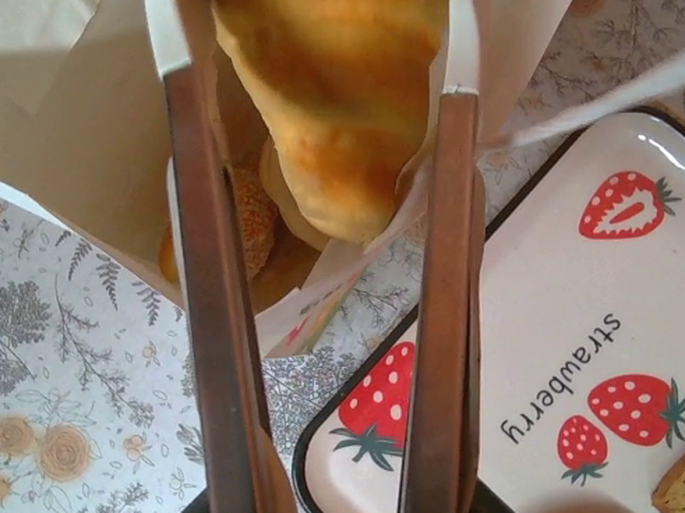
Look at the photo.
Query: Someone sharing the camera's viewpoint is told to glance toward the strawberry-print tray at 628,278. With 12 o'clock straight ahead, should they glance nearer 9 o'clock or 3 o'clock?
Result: 3 o'clock
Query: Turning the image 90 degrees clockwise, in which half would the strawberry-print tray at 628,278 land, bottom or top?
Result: bottom
